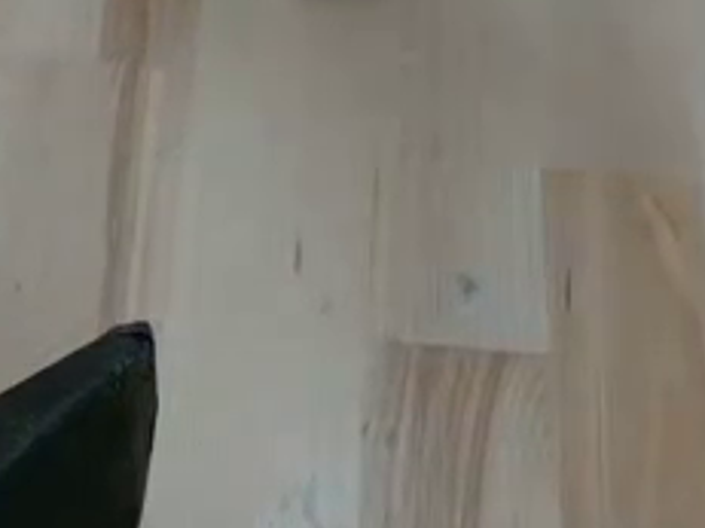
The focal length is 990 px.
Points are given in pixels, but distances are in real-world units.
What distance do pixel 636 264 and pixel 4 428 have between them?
18.8 cm

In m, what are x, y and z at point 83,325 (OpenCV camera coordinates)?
(-0.057, 0.013, 0.213)

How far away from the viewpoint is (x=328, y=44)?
0.248 m

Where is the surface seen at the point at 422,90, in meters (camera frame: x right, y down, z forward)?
(0.018, -0.044, 0.248)

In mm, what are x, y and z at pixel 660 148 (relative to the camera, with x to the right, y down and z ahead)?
(80, -30, 255)

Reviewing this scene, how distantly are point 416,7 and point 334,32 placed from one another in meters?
0.024

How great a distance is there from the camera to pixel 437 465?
0.707 feet

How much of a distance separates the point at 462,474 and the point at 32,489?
0.150 metres

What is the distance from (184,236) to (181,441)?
46mm

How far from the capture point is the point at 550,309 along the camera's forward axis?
0.765ft

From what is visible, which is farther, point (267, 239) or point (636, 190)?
point (636, 190)

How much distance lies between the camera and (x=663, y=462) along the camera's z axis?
0.736ft

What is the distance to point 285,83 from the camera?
0.242 meters

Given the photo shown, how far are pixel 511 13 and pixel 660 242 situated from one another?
0.073 m

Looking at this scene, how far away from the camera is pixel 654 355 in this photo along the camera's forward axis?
0.234m

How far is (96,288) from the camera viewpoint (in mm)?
216

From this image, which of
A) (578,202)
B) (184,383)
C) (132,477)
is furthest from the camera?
(578,202)

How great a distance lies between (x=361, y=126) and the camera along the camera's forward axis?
24.2 centimetres

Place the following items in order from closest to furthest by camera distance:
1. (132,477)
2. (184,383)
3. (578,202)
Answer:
(132,477)
(184,383)
(578,202)

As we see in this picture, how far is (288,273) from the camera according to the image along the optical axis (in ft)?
0.738

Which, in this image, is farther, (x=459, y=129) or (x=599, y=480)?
(x=459, y=129)

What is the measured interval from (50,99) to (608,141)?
139mm

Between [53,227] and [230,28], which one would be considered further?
[230,28]
